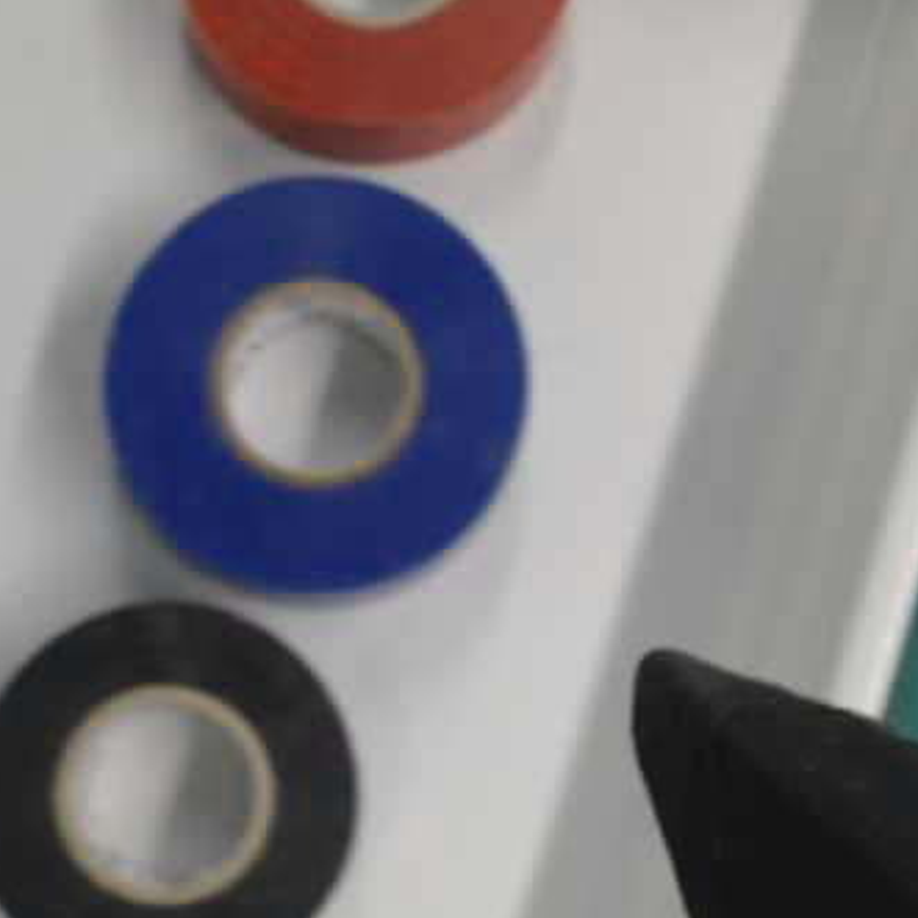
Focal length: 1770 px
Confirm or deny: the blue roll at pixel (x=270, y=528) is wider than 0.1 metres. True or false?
false
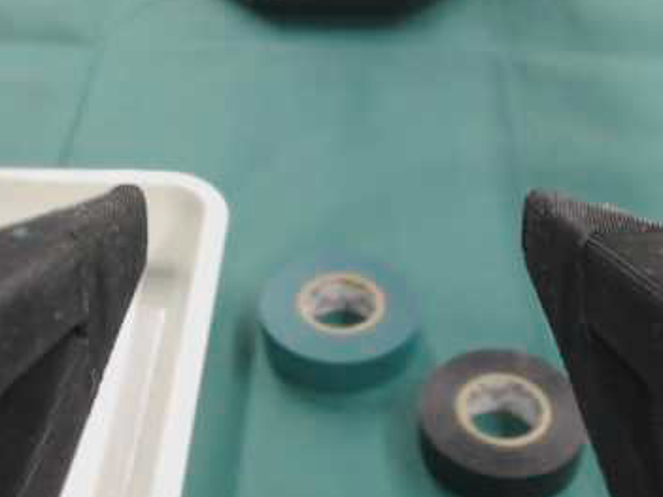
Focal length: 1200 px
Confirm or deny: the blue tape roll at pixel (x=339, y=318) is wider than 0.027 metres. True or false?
true
